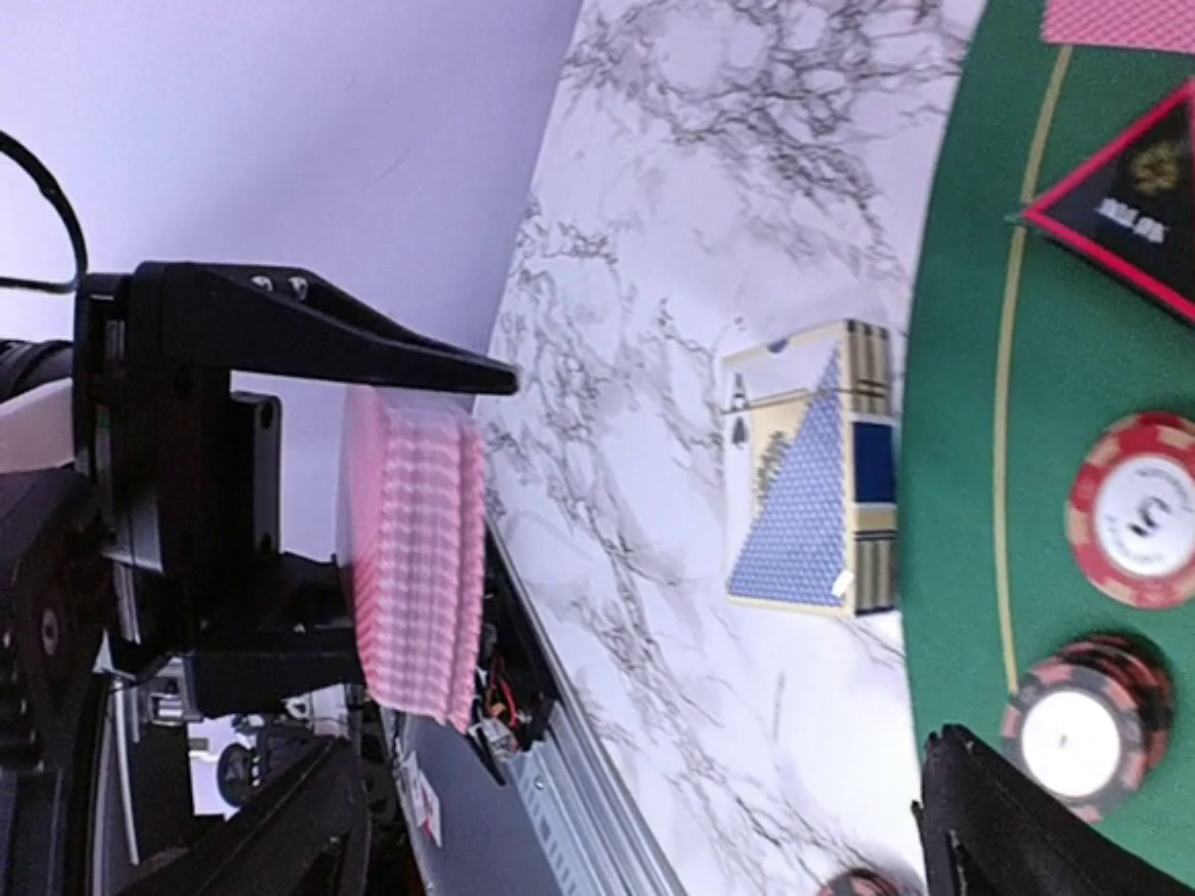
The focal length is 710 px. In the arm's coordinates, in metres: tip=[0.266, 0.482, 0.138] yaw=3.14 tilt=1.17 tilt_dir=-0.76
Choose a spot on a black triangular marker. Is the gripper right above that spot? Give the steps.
Black triangular marker: at (1136, 206)
Going straight down, the gripper lands at: (1028, 682)
Gap right in the picture ~ 0.046 m
Gap up in the picture ~ 0.108 m
Picture right, in the arm's axes = (cos(yaw), sin(yaw)) = (cos(3.14), sin(3.14)) = (-1.000, 0.002)
Picture up, in the arm's axes = (-sin(yaw), cos(yaw)) = (-0.002, -1.000)
Move = gap right * picture right + gap up * picture up = 0.046 * (-1.000, 0.002) + 0.108 * (-0.002, -1.000) = (-0.046, -0.108) m
New position = tip + move = (0.266, 0.482) + (-0.046, -0.108) = (0.220, 0.374) m
Distance to move = sqrt((-0.046)**2 + (-0.108)**2) = 0.117 m
Lined up (within 0.02 m)? 0.117 >= 0.02, so no
